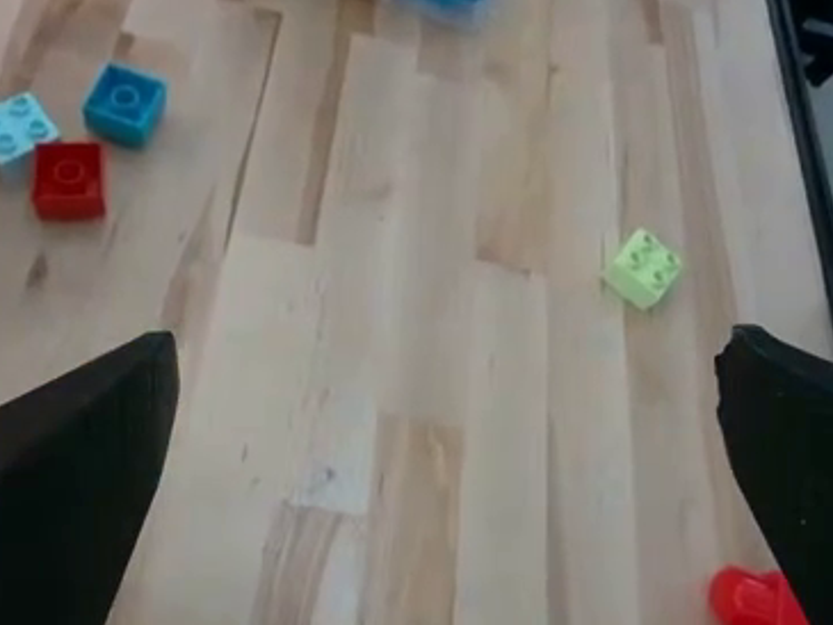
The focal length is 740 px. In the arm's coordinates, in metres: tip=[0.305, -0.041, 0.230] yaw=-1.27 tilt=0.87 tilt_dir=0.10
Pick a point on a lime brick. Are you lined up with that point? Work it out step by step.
Lime brick: pixel (644, 268)
Going straight down, the gripper lands at: (268, 537)
Gap right in the picture ~ 0.195 m
Gap up in the picture ~ 0.142 m
Picture right, in the arm's axes = (cos(yaw), sin(yaw)) = (cos(-1.27), sin(-1.27)) = (0.296, -0.955)
Picture up, in the arm's axes = (-sin(yaw), cos(yaw)) = (0.955, 0.296)
Move = gap right * picture right + gap up * picture up = 0.195 * (0.296, -0.955) + 0.142 * (0.955, 0.296) = (0.193, -0.144) m
Target = tip + move = (0.305, -0.041) + (0.193, -0.144) = (0.498, -0.185) m
Distance to move = sqrt(0.193**2 + (-0.144)**2) = 0.241 m
Lined up (within 0.02 m)? 0.241 >= 0.02, so no
